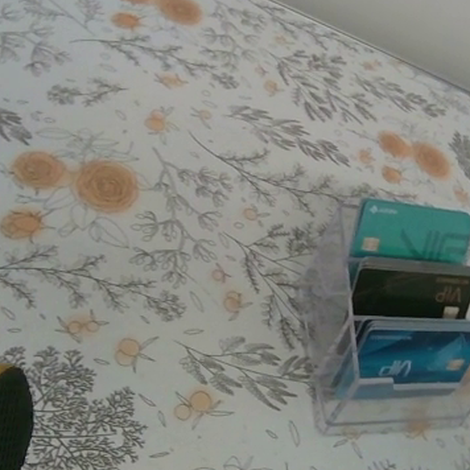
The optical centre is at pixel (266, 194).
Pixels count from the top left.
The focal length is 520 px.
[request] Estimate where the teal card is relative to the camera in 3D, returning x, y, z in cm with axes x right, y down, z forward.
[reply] (7.6, 2.2, 31.7)
